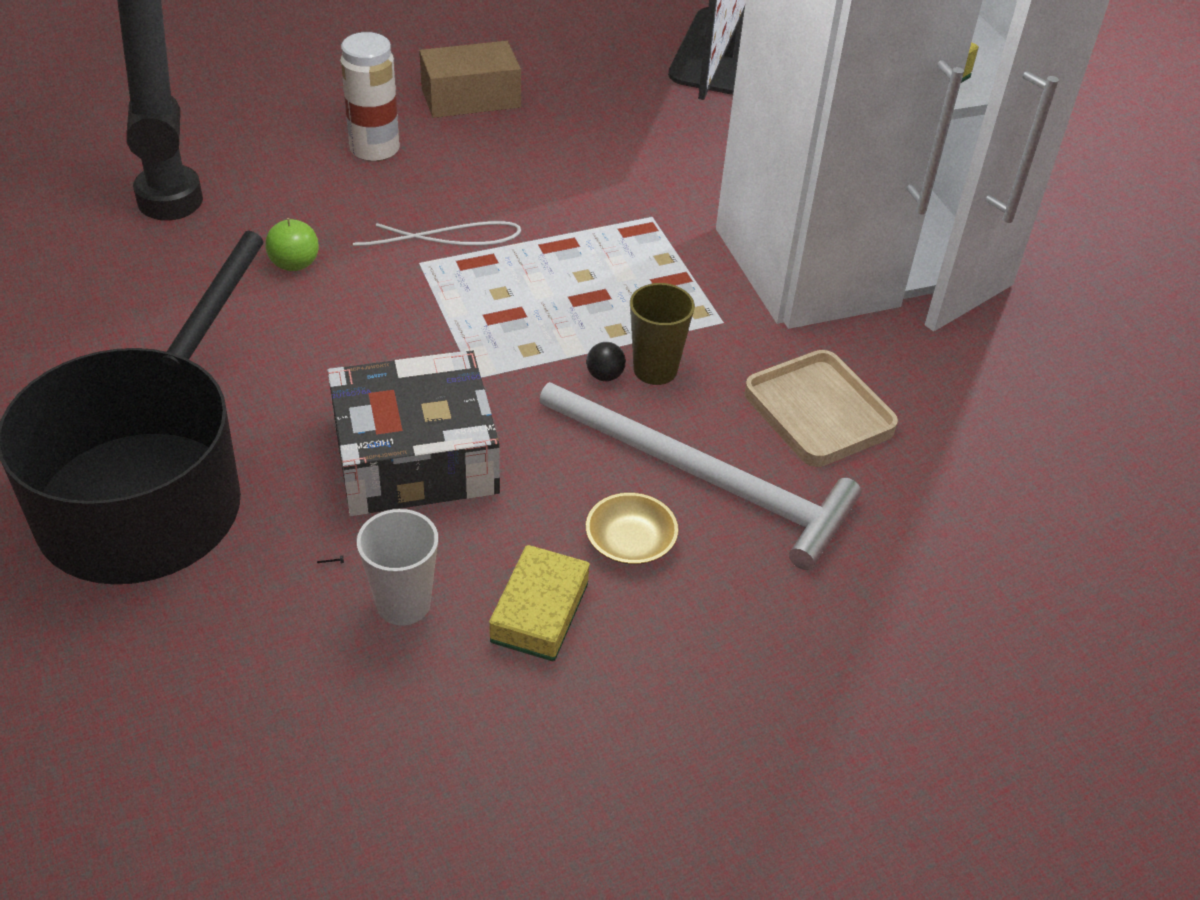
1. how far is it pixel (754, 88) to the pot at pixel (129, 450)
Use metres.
0.76 m
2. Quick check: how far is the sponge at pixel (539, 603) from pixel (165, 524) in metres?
0.34 m
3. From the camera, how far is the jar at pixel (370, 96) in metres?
1.66 m
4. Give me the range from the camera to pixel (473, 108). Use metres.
1.82 m
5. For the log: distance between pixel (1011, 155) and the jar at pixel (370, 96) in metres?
0.76 m
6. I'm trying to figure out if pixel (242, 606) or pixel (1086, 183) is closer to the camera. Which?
pixel (242, 606)
